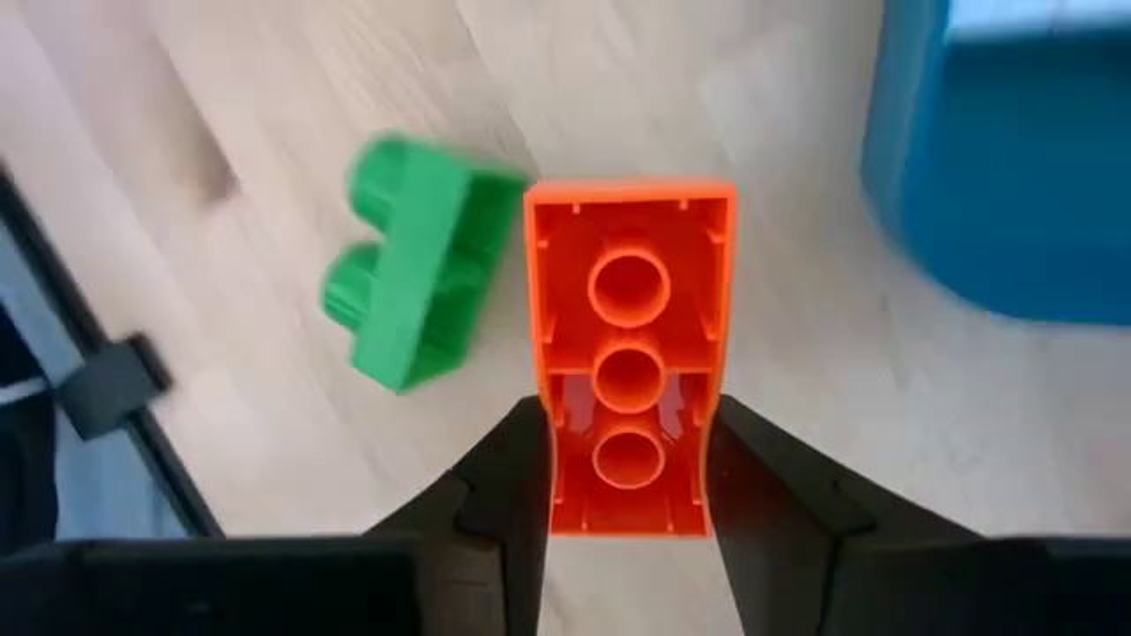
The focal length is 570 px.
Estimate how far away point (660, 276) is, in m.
0.091
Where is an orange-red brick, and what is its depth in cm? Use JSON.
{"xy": [630, 382], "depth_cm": 9.7}
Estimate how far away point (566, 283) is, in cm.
9.4
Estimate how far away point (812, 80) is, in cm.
13.9
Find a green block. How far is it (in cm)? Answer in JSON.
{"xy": [416, 265], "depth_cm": 14.3}
